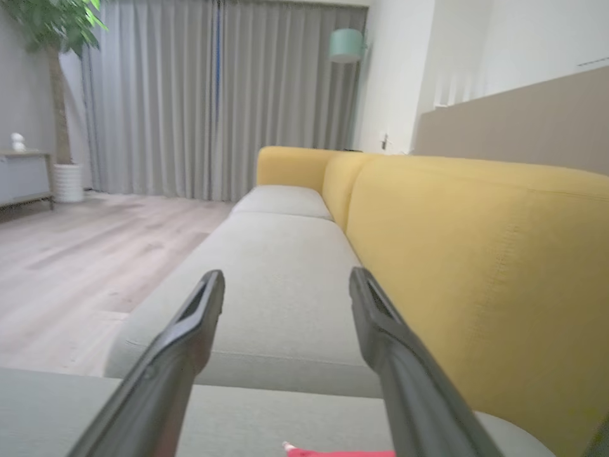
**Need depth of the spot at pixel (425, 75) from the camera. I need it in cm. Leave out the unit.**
161.4

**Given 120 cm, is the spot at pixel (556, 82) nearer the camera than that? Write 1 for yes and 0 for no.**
1

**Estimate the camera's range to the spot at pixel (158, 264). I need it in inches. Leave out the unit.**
65.2

